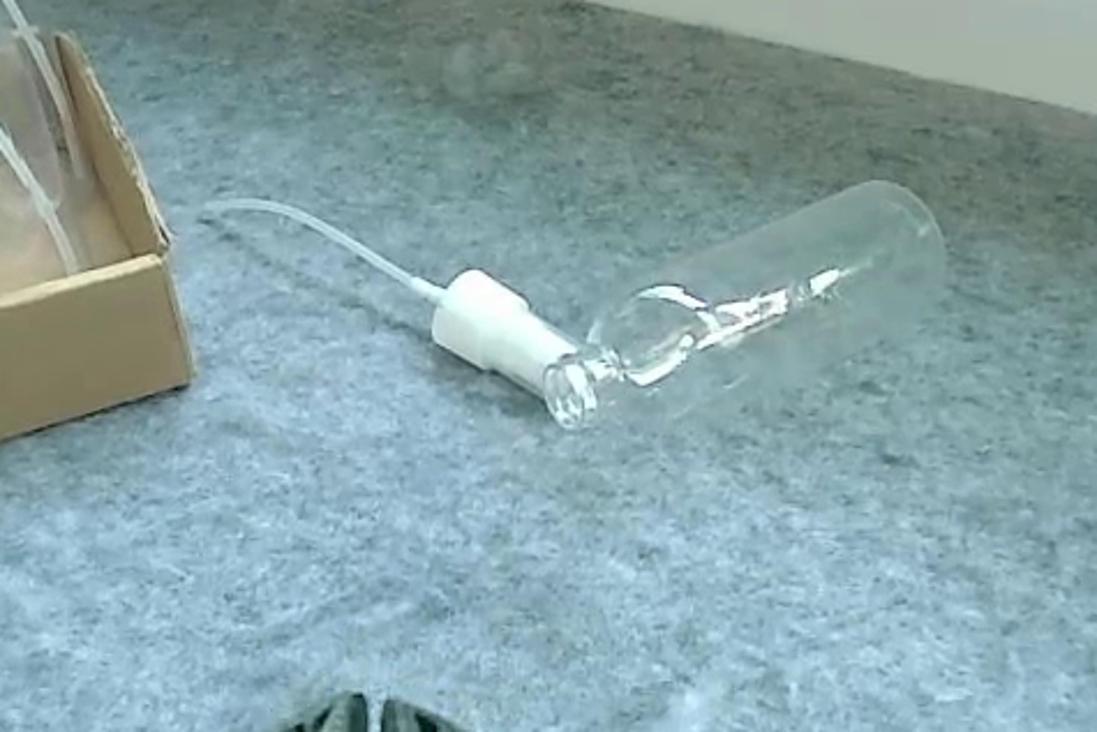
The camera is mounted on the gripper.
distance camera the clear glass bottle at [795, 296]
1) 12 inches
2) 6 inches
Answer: 1) 12 inches
